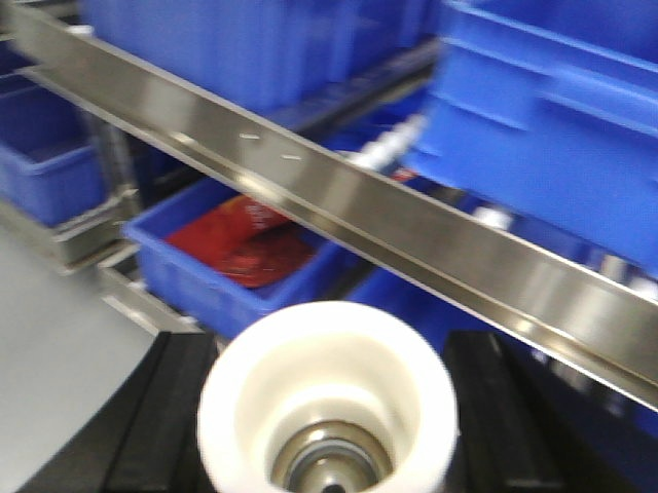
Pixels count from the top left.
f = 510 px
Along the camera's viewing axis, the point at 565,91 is 38.6 cm out.
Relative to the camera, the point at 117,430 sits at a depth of 8.5 cm.
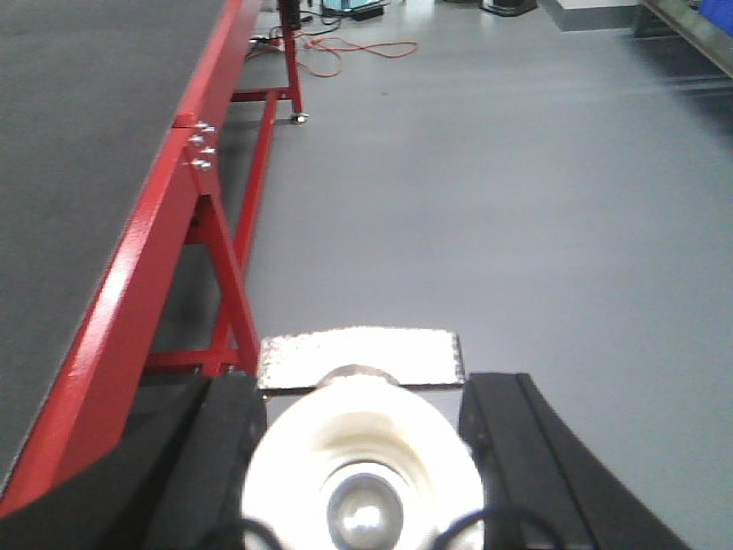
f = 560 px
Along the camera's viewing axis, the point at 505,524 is 8.2 cm out.
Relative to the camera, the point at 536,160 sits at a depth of 202.1 cm.
